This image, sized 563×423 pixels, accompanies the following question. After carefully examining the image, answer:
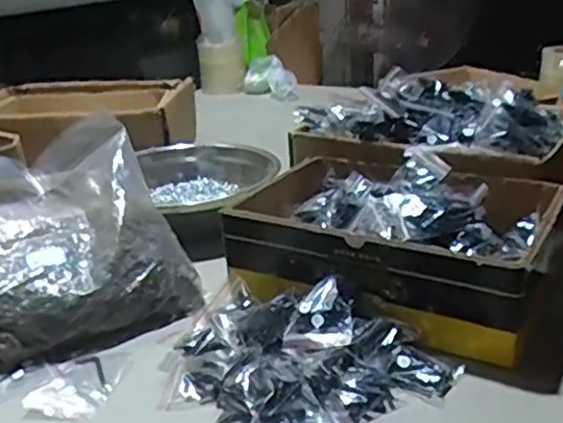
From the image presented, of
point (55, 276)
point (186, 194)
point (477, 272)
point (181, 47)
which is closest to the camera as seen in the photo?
point (477, 272)

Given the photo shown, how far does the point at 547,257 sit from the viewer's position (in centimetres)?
67.9

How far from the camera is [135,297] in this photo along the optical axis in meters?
0.656

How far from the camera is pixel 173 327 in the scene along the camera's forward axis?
67.0 cm

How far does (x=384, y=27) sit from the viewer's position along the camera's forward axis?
221.9cm

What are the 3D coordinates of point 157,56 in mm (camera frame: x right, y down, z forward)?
(-360, -449, 1950)

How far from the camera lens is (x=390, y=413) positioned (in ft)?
1.731

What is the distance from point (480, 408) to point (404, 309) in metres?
0.114

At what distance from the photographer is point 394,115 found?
75.8 cm

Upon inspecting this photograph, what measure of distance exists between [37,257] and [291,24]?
46.56 inches

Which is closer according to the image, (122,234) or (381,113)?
(122,234)

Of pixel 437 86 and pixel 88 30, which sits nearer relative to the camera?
pixel 437 86

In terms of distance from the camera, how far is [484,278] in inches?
21.38

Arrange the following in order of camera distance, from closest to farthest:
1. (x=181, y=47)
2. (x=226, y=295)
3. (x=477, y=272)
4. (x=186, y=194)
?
(x=477, y=272) < (x=226, y=295) < (x=186, y=194) < (x=181, y=47)

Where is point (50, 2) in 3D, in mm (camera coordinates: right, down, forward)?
(-472, -427, 1381)

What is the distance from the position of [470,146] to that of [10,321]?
0.493 metres

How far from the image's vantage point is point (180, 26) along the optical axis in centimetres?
185.3

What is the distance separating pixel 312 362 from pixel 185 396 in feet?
0.362

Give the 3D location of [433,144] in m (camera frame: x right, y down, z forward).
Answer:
(0.170, -0.075, 0.749)

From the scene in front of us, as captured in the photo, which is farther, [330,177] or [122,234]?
[330,177]

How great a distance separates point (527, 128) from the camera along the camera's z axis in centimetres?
76.3

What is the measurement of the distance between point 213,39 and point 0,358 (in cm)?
112.8

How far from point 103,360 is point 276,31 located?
120.9cm
